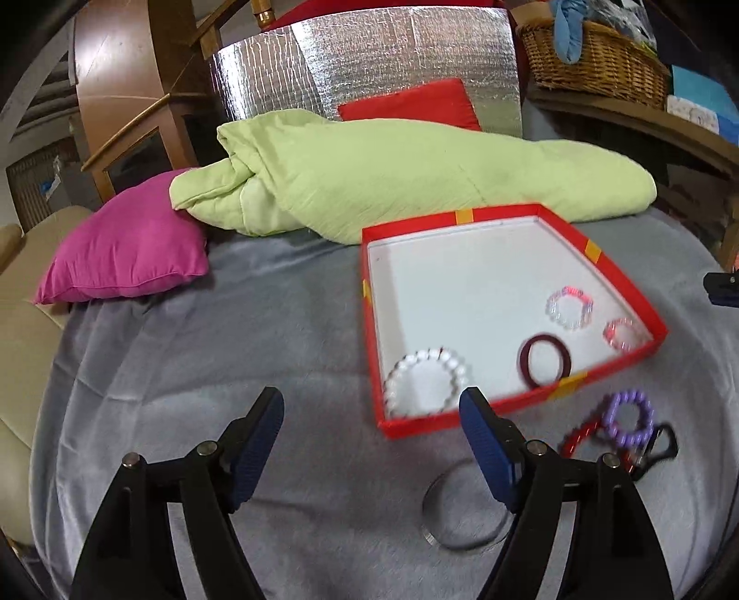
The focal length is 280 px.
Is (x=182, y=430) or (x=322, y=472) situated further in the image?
(x=182, y=430)

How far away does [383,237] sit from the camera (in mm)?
365

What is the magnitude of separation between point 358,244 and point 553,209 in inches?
11.79

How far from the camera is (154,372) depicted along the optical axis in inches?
11.30

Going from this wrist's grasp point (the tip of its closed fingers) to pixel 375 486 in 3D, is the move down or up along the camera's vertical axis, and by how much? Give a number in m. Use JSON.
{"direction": "down", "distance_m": 0.076}

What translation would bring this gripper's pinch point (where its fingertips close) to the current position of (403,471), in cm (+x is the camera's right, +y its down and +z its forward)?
(2.3, 6.7, 3.5)

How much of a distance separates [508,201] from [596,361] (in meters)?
0.263

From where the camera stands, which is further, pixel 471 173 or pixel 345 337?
pixel 471 173

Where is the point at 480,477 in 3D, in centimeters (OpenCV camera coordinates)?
(7.1, 10.2, 15.0)

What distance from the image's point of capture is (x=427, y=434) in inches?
7.15

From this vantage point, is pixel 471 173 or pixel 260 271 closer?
pixel 471 173

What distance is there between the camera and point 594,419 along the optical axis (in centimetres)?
14.7

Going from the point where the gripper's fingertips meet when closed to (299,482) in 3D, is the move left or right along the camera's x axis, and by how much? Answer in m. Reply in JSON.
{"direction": "left", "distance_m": 0.048}

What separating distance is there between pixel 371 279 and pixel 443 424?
188mm

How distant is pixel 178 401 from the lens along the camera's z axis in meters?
0.242

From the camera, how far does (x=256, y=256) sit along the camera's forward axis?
0.427 meters

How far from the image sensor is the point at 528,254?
0.958ft

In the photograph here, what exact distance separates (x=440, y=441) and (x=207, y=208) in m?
0.424

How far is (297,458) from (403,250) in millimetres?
267

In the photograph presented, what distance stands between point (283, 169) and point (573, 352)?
0.386 meters

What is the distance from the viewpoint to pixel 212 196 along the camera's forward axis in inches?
13.65

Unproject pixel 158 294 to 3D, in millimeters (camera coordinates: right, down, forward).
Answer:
(-392, -41, 419)

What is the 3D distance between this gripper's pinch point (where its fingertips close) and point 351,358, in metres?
0.117

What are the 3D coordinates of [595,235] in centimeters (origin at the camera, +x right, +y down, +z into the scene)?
(33.9, -12.2, 31.0)

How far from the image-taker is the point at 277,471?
17.8 centimetres

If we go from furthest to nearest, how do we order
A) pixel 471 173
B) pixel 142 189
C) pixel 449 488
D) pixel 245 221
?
pixel 142 189 → pixel 245 221 → pixel 471 173 → pixel 449 488

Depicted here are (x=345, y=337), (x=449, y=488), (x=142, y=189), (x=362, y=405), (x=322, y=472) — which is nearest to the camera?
(x=449, y=488)
